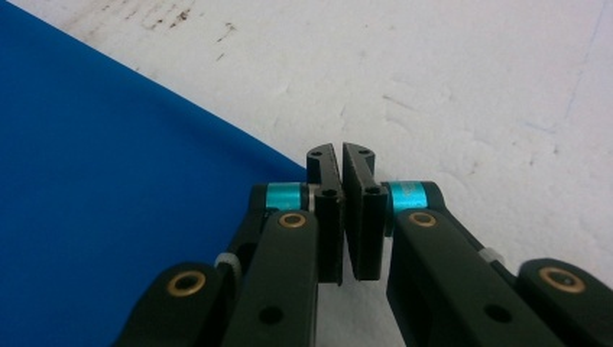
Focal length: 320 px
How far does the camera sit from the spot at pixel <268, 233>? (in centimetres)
6.8 centimetres
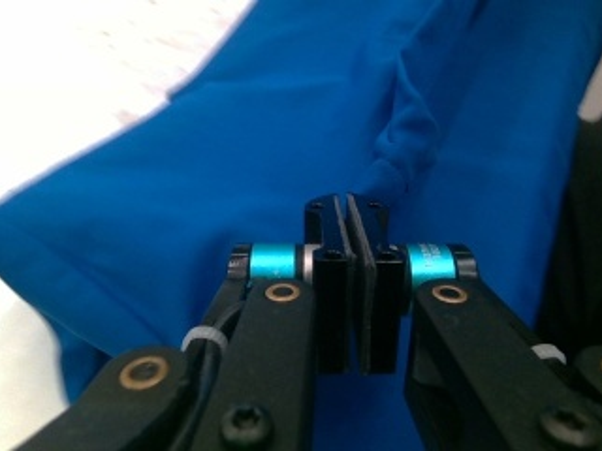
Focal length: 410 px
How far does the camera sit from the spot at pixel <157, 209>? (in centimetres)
14.6 centimetres
